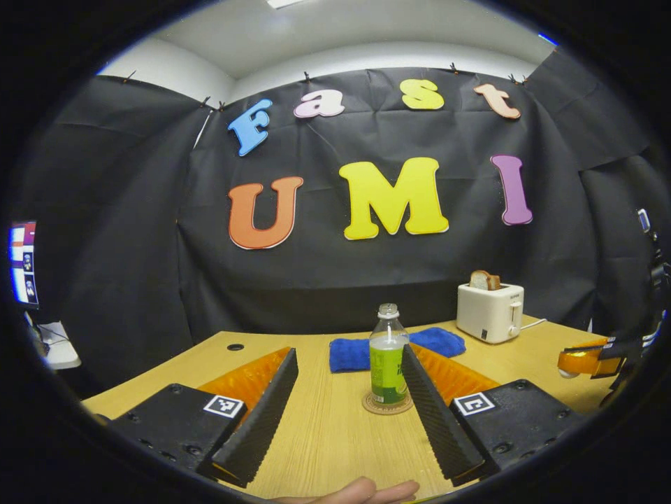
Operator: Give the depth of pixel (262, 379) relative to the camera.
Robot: 99mm
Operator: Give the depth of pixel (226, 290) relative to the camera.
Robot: 707mm
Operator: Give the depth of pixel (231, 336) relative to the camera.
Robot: 629mm
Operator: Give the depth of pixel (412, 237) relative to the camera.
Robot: 620mm
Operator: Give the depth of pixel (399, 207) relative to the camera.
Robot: 629mm
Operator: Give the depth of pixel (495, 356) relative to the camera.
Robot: 342mm
